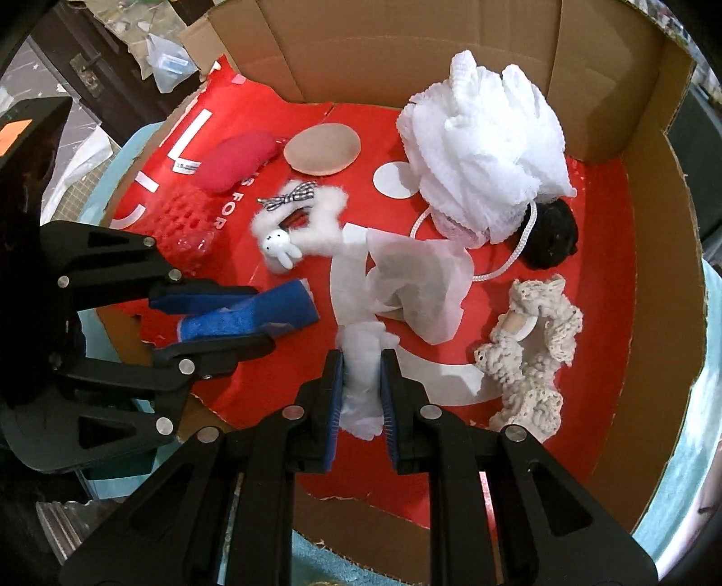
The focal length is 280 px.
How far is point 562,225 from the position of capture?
0.345 feet

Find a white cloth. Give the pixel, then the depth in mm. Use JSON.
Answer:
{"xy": [361, 365], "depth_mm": 111}

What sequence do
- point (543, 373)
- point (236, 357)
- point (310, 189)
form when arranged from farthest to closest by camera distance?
point (310, 189) → point (236, 357) → point (543, 373)

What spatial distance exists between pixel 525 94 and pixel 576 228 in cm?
7.3

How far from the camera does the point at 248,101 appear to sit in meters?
0.21

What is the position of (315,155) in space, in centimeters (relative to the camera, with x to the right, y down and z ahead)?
(-3.0, -9.3, 17.8)

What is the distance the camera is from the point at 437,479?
54mm

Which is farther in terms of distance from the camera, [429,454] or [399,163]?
[399,163]

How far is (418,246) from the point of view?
0.14 m

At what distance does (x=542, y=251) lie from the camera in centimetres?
11.5

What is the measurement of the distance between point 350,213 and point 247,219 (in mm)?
78

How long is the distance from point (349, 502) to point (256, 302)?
0.363 feet

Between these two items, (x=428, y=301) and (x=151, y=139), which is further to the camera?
(x=151, y=139)

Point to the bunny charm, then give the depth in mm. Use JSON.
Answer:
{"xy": [293, 230], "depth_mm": 150}

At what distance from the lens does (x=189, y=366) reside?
0.10 metres

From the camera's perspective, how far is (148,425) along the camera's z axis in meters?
0.07

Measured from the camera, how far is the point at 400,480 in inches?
4.33

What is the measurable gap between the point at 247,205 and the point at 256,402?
0.456 ft

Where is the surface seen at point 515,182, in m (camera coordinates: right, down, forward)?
(0.069, -0.046, 0.102)
